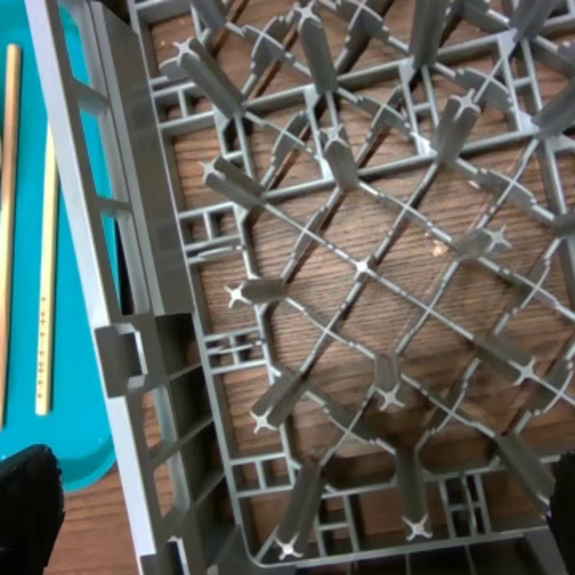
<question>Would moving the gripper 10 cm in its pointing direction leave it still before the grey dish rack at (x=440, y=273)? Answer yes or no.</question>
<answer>Yes.</answer>
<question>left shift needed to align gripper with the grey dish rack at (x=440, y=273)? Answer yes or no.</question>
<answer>No.</answer>
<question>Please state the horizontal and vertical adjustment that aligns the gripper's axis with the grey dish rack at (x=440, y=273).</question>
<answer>Right 7.3 cm, down 4.1 cm.</answer>
